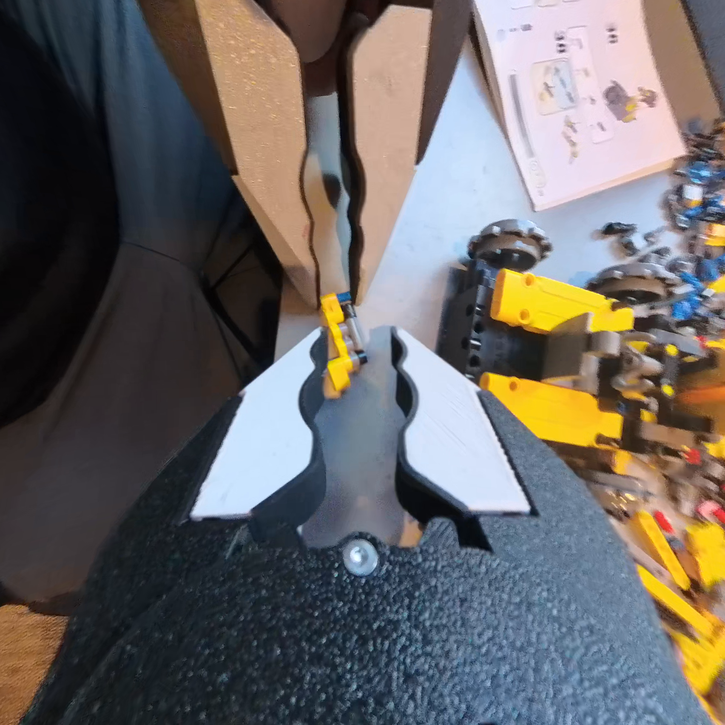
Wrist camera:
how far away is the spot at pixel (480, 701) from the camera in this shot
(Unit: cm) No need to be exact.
About 4 cm
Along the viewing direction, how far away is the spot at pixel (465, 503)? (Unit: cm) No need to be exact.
About 6 cm
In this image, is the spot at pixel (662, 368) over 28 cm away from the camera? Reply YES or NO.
NO
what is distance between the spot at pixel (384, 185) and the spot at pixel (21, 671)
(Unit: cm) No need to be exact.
About 117 cm
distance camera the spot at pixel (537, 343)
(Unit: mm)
About 145 mm
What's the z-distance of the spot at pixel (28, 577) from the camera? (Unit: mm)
About 199 mm
